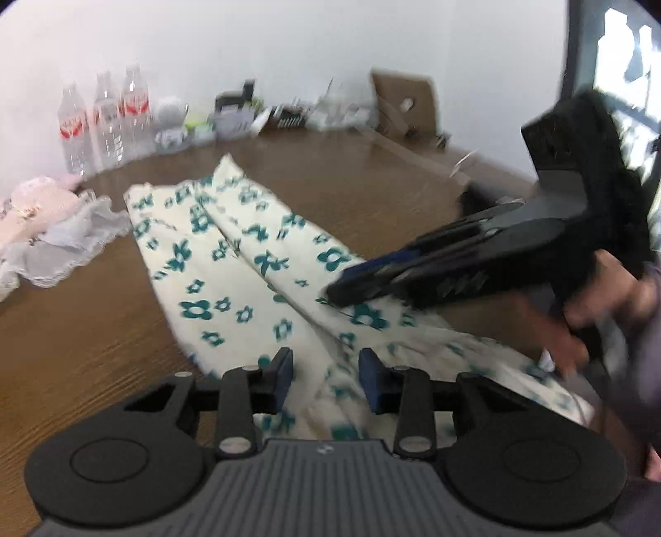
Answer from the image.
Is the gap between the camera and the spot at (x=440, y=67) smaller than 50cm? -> no
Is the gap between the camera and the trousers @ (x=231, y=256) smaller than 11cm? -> no
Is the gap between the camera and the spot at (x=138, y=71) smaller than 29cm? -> no
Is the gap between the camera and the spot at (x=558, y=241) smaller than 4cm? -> no
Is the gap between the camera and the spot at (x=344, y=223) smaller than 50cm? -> yes
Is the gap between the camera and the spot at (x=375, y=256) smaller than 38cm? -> yes
